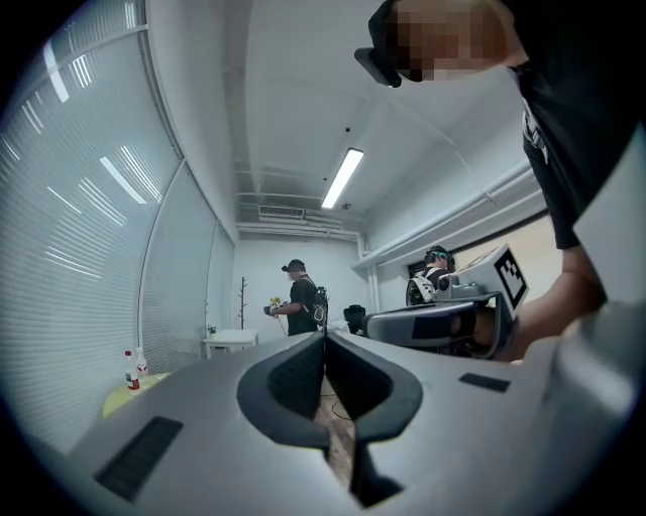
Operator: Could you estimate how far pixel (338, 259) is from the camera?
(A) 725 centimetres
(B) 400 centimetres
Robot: B
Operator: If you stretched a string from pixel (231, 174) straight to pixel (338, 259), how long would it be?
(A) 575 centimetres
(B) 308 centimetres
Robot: B
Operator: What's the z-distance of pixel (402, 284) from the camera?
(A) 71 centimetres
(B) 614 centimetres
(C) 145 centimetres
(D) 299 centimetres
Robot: D
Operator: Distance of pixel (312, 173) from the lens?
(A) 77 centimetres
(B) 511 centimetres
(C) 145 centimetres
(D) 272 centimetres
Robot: D
